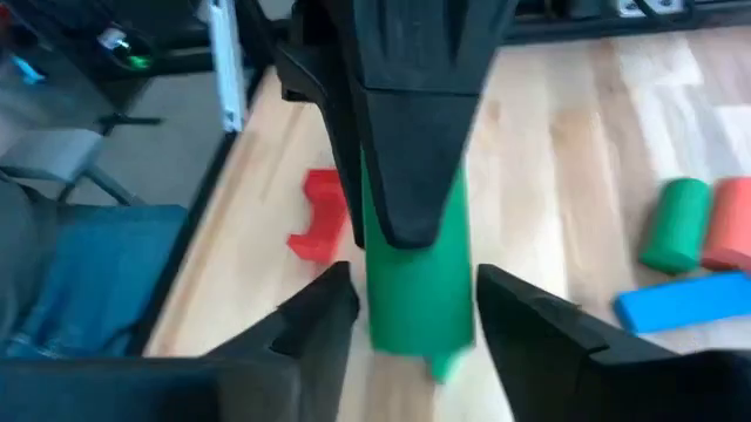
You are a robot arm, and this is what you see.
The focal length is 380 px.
[request] what's the real distance the blue block at pixel (695, 300) to the green cylinder block at pixel (671, 251)
[reply] ~32 mm
[request] What's the end-to-end length of the green cylinder block at pixel (671, 251)?
[reply] ~67 mm
